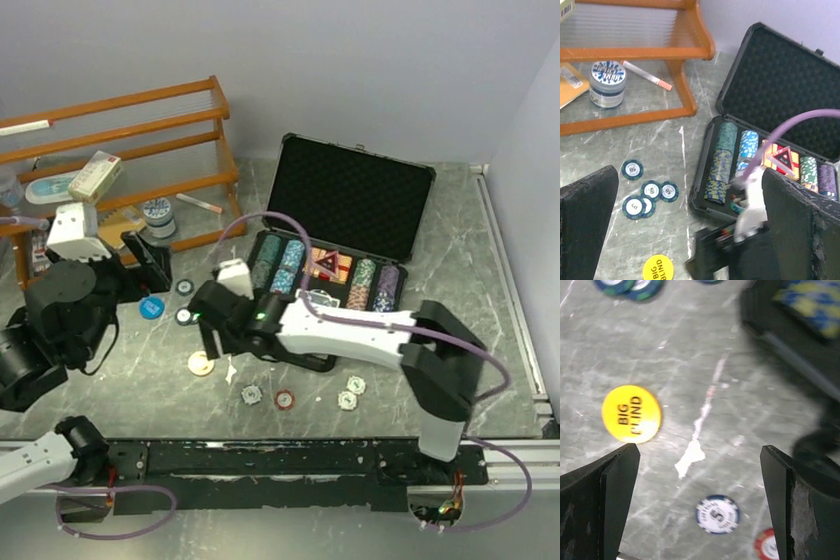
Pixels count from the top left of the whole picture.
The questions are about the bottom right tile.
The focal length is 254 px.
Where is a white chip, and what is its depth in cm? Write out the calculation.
Pixel: (718, 514)
Endpoints: (696, 514), (740, 514)
Apparent size = 740 - 696 = 44 px
Real size: about 4.0 cm
Distance from the camera = focal length * real size / apparent size = 254 * 4.0 / 44 = 23.1 cm
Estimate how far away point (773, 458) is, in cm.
11.9
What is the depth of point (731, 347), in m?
0.20
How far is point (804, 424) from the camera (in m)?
0.21
